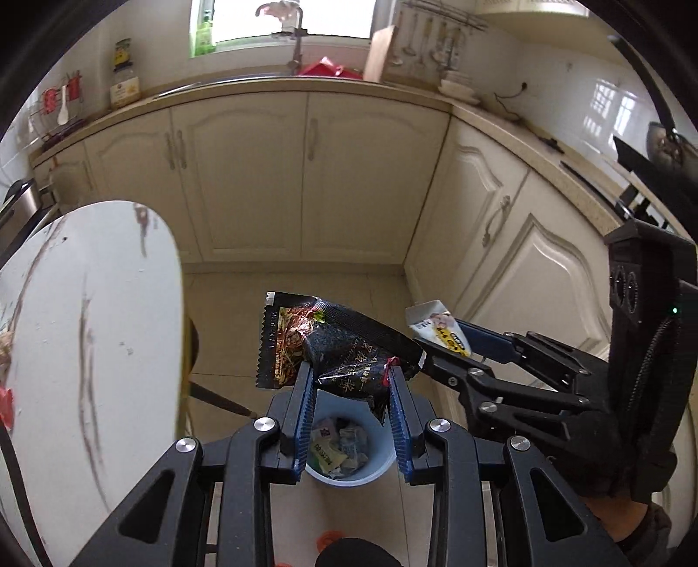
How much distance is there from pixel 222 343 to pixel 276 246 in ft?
1.316

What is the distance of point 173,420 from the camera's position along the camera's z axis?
12.5cm

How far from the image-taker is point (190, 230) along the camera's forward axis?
86.7cm

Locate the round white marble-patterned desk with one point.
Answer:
(87, 332)

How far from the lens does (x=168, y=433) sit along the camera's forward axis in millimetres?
119

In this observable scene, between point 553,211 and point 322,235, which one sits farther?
point 322,235

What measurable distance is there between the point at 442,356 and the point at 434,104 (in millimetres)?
772

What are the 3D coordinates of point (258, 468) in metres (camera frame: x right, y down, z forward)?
(-0.023, 0.042, 0.061)

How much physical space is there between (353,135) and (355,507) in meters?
1.046

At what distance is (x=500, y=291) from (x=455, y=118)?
498 millimetres

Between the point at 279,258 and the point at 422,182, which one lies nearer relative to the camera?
the point at 422,182

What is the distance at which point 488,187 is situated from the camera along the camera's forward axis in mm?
511

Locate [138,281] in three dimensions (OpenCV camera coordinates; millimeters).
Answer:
(-175, -21, 182)

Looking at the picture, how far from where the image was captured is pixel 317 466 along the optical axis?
62.9 cm

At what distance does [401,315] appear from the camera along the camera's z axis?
1.040 m

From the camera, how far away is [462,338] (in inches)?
6.35

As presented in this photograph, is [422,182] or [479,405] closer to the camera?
[479,405]

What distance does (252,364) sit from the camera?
2.802 ft
